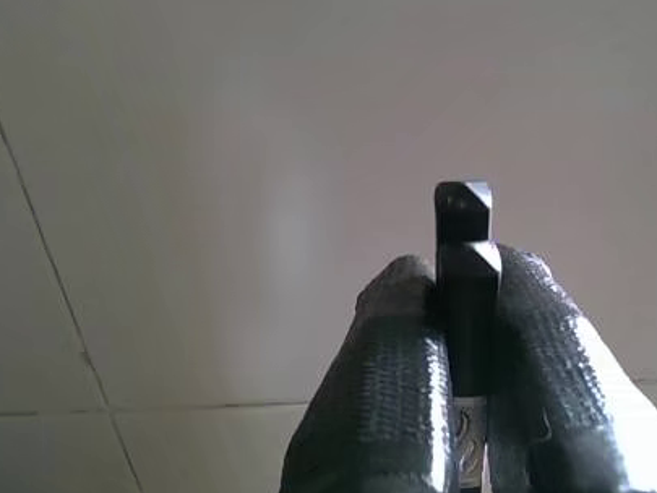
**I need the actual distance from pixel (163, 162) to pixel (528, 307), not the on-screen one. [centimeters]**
18.4 centimeters

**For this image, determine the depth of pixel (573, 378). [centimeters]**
6.3 centimeters

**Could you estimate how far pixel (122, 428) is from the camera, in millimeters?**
309 millimeters

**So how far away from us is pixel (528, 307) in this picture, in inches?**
2.9 inches

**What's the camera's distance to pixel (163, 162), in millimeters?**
235 millimeters

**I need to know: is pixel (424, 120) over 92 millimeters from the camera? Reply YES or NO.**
YES

